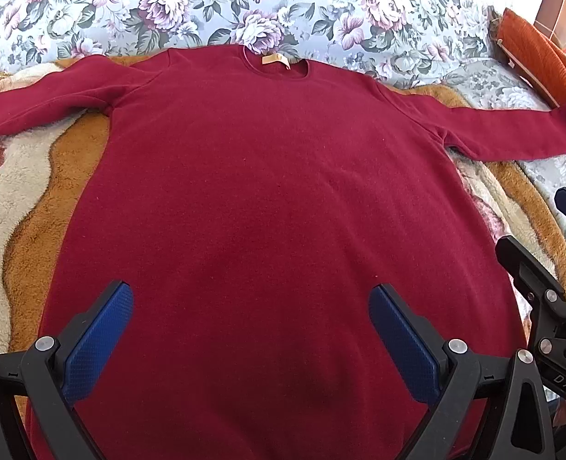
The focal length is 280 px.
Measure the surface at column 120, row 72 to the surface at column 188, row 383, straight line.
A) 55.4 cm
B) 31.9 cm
B
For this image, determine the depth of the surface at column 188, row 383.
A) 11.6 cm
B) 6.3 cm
A
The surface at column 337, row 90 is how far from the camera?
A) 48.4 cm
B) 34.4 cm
B
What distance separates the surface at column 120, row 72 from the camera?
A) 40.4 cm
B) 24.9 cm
B
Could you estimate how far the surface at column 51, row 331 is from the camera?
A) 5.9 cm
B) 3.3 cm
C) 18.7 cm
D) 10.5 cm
D
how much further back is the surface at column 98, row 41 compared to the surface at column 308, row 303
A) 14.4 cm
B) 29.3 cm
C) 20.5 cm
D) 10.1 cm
A
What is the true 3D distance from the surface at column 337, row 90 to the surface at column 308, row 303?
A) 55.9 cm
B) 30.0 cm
B
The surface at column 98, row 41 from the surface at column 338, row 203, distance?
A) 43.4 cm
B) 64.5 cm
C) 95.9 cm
A
